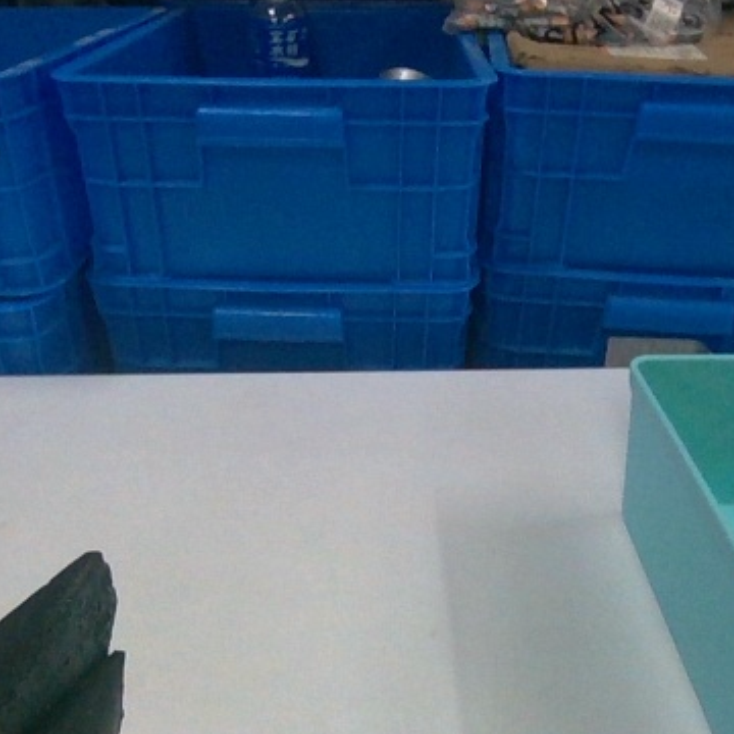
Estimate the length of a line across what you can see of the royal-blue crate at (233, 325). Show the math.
Actual size: about 29.4 cm
Opposite edges: (104, 323), (466, 331)
Size in the image = sqrt((466 - 104)^2 + (331 - 323)^2) = 362 px
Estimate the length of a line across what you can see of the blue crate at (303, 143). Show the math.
Actual size: about 28.7 cm
Opposite edges: (80, 143), (480, 143)
Size in the image = 480 - 80 = 400 px
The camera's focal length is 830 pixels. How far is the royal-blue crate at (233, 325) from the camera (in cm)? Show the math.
Depth = focal length * actual size / size in the image = 830 * 29.4 / 362 = 67.4 cm
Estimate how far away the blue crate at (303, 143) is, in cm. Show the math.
Depth = focal length * actual size / size in the image = 830 * 28.7 / 400 = 59.6 cm
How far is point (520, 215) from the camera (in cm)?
66.0
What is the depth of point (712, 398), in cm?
45.7
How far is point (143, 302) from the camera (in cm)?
65.6
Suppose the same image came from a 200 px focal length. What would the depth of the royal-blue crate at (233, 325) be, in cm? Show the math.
Depth = focal length * actual size / size in the image = 200 * 29.4 / 362 = 16.2 cm
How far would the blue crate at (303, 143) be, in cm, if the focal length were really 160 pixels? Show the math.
Depth = focal length * actual size / size in the image = 160 * 28.7 / 400 = 11.5 cm
